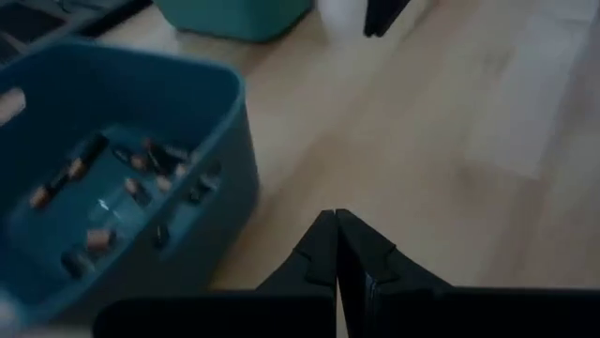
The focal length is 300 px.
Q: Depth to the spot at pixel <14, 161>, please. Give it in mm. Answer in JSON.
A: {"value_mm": 228}
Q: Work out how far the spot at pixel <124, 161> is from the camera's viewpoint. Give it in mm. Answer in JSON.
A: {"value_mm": 242}
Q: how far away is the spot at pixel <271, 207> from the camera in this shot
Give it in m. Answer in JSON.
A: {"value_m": 0.199}
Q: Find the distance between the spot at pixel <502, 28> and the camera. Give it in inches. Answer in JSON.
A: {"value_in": 10.9}
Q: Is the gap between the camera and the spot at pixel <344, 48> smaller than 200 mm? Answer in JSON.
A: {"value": false}
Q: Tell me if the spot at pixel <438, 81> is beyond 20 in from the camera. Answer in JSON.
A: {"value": false}
